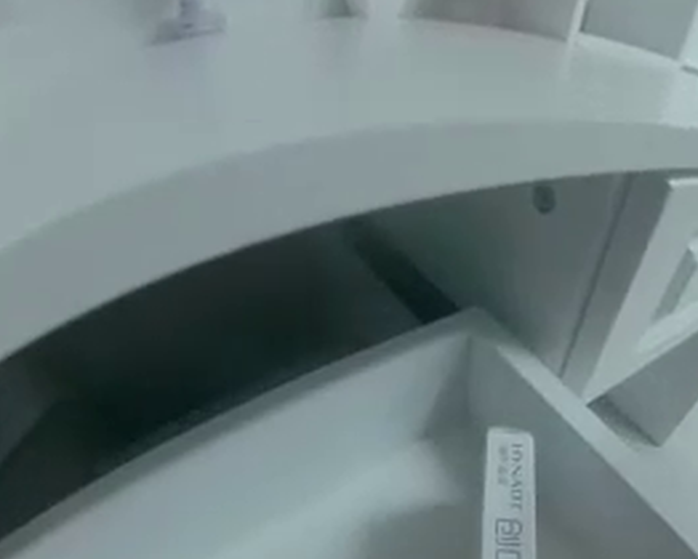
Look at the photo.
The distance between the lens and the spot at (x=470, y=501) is 20.0 centimeters.
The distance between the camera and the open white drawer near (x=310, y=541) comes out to 20.2 centimeters.
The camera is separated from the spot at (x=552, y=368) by 19.5 centimeters.
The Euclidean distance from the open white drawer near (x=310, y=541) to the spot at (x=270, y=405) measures 8.9 centimeters.
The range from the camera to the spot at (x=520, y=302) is 20.9 centimeters.
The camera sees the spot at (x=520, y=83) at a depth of 12.3 centimeters.
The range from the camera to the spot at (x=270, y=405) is 18.2 centimeters.
